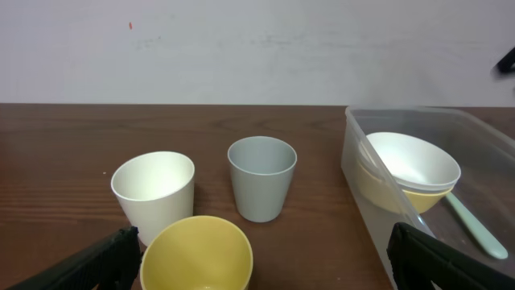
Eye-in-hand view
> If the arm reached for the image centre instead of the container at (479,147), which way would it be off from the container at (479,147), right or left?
left
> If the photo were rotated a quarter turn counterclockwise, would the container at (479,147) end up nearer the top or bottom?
top
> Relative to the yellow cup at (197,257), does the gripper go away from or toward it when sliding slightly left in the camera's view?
toward
